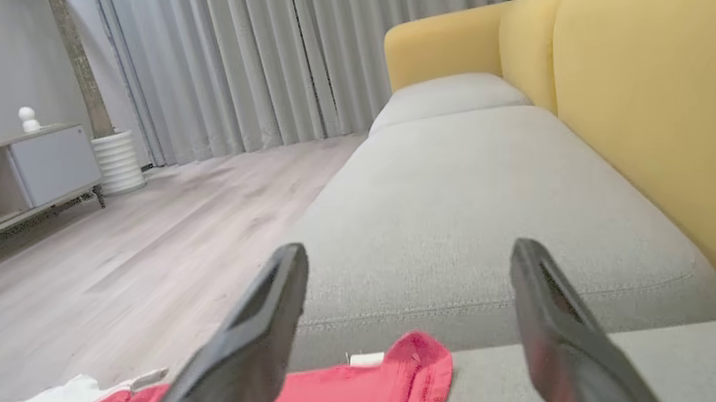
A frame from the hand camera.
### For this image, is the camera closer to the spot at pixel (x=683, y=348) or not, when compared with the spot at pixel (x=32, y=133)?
yes

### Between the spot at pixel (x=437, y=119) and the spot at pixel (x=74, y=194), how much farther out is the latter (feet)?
4.4

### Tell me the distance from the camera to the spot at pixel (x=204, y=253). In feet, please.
6.1

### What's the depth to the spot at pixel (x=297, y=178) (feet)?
8.8

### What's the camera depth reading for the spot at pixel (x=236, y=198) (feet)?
8.4

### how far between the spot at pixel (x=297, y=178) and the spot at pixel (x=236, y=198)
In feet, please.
1.1

